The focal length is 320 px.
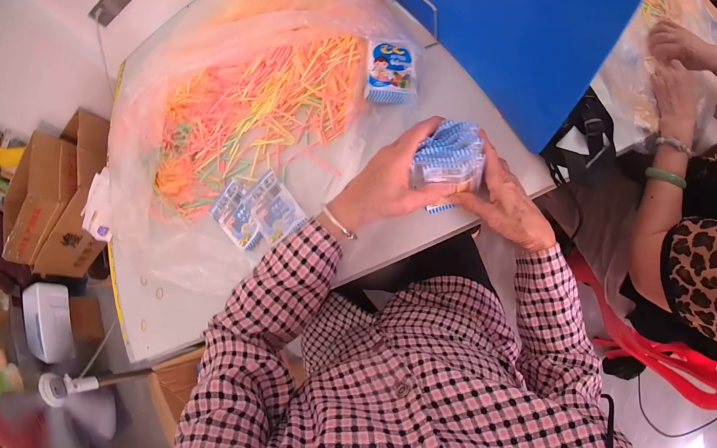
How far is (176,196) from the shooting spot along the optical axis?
492 millimetres

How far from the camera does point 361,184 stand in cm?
31.6

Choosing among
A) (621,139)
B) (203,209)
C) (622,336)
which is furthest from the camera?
(622,336)

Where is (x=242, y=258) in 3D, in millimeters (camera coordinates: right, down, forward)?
(-160, 46, 412)

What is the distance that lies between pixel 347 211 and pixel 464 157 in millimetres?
129

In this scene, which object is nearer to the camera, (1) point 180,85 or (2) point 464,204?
(2) point 464,204

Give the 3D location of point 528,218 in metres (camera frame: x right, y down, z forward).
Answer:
(0.179, -0.006, 0.297)

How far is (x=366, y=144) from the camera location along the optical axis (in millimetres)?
407

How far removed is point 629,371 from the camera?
633mm

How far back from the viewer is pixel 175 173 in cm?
49.4

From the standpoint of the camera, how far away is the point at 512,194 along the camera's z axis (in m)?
0.301

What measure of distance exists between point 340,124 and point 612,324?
0.762 m

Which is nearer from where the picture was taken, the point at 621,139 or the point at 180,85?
the point at 621,139

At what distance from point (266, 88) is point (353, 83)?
0.513 feet

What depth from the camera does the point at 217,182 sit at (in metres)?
0.471

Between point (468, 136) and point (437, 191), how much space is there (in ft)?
0.215

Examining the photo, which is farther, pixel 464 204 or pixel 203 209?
pixel 203 209

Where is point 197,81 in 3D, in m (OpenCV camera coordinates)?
(-0.304, -0.262, 0.485)

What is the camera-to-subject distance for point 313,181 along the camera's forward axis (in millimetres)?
426

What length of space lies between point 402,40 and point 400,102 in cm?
9.0

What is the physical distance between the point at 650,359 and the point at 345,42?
0.875 meters

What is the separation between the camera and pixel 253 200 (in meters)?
0.445

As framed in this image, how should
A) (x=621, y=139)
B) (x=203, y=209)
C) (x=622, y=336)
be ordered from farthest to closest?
(x=622, y=336), (x=203, y=209), (x=621, y=139)
